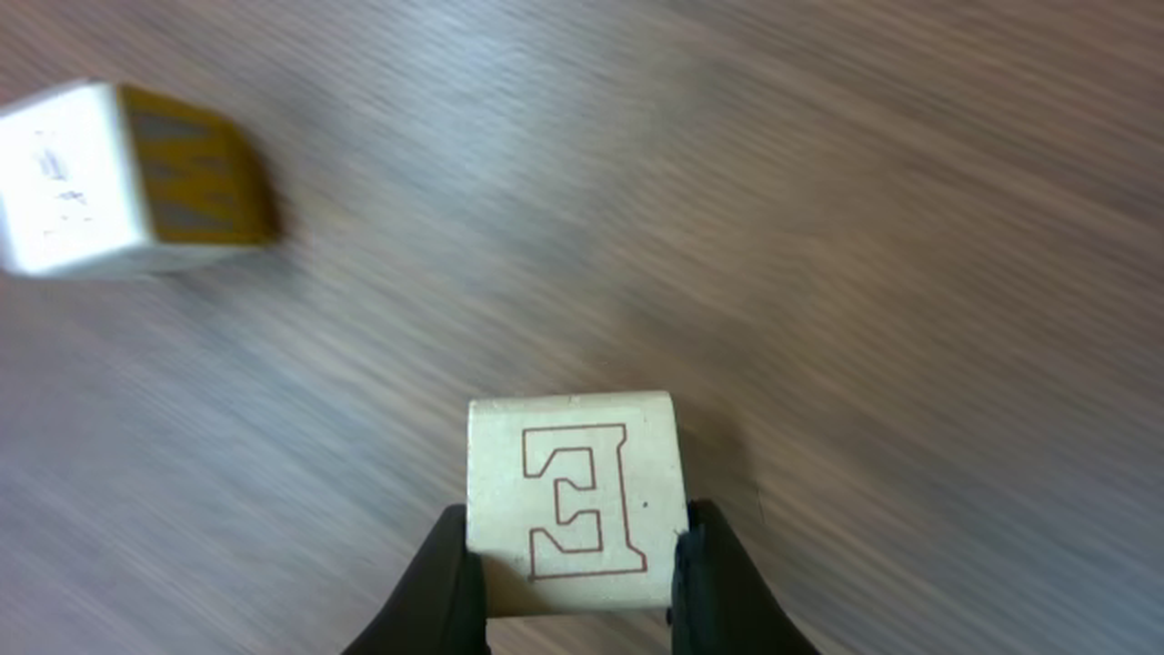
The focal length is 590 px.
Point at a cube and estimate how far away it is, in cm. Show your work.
Pixel: (575, 521)
Edges: (468, 509), (684, 499)
Size in the image = √((684 − 468)² + (509 − 499)²) = 216 px
True size ≈ 3.3 cm
Depth = focal length × true size / size in the image = 590 × 3.3 / 216 = 9.0 cm
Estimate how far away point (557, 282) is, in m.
0.117
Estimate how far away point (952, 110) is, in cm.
9.9
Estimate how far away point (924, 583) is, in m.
0.107
